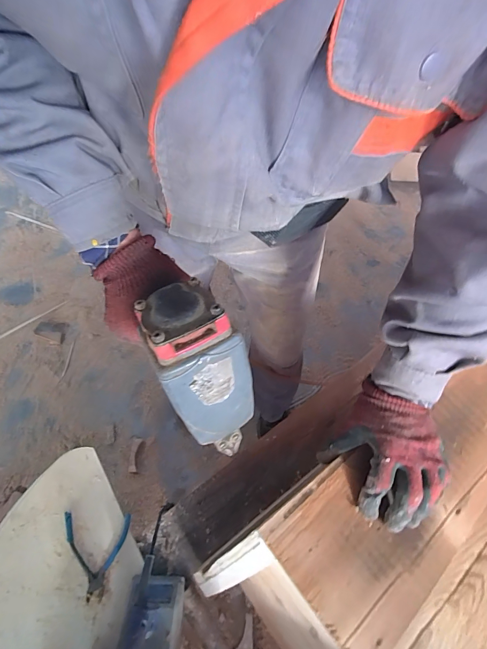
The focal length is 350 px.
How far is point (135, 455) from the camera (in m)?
1.159
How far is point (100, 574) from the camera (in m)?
0.557
